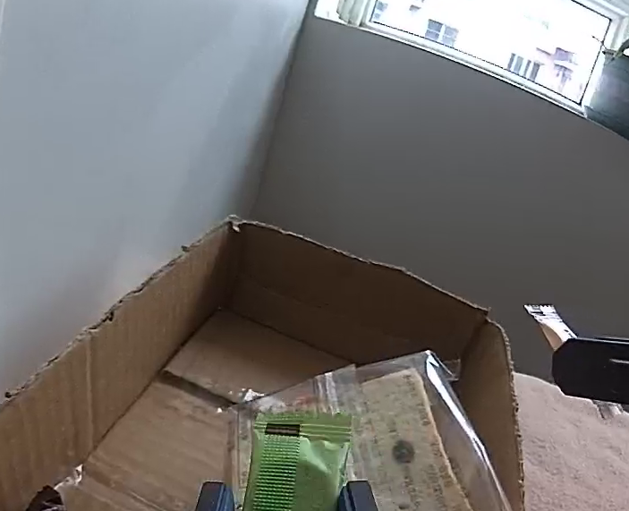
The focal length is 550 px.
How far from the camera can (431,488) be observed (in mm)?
154

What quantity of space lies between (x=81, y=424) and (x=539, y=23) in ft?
5.012

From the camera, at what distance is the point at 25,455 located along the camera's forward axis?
15.4 cm

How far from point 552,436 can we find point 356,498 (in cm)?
26.8

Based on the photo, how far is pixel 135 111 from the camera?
26.7 centimetres

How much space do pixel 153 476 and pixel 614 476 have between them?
0.286 meters

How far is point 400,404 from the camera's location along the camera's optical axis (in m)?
0.188

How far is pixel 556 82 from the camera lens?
4.577 feet

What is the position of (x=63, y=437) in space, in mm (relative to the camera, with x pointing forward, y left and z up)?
(181, 93, -65)

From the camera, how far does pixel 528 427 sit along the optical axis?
1.051 ft

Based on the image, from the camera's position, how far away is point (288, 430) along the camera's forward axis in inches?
4.98

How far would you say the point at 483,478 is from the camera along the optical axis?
153 mm

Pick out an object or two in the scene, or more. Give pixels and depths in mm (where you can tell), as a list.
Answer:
- clear-wrapped flat cracker pack (431, 469)
- open cardboard box (82, 379): 188 mm
- green snack packet (293, 496): 109 mm

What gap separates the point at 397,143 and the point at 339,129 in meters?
0.081

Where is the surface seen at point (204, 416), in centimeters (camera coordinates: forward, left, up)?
(24.9, 5.2, -7.5)

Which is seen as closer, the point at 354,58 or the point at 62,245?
the point at 62,245

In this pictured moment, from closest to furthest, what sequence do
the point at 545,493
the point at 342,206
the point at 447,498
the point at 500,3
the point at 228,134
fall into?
the point at 447,498 < the point at 545,493 < the point at 228,134 < the point at 342,206 < the point at 500,3

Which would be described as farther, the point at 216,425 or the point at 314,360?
the point at 314,360
